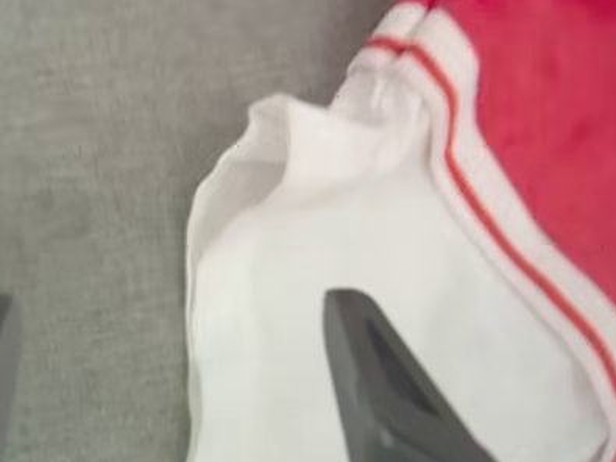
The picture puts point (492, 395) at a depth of 7.9 inches.
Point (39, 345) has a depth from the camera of 6.6 inches.
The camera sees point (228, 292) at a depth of 7.2 inches.
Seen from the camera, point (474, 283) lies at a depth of 7.8 inches.
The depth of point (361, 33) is 8.0 inches.
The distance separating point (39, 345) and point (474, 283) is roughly 4.2 inches.
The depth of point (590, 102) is 8.6 inches.
